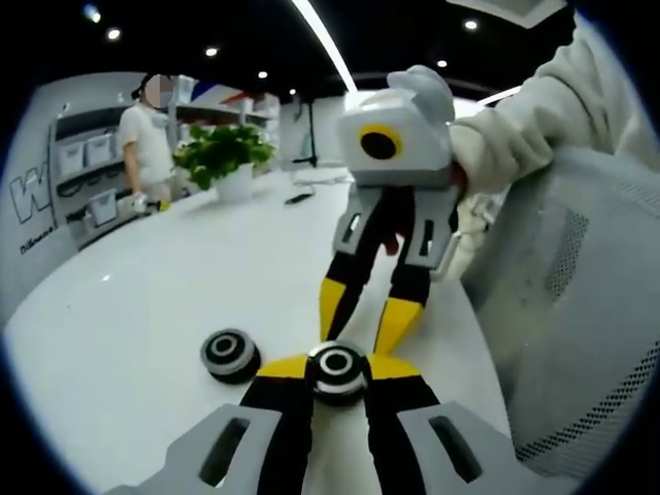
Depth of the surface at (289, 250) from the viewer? 319 millimetres.
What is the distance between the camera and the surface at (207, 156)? 577 millimetres.
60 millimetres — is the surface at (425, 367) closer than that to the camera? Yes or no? No.
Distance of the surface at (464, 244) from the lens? 2030 millimetres.
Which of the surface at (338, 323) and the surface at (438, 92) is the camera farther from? The surface at (338, 323).
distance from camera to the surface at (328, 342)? 139 millimetres.
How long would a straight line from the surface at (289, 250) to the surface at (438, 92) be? 274 millimetres.
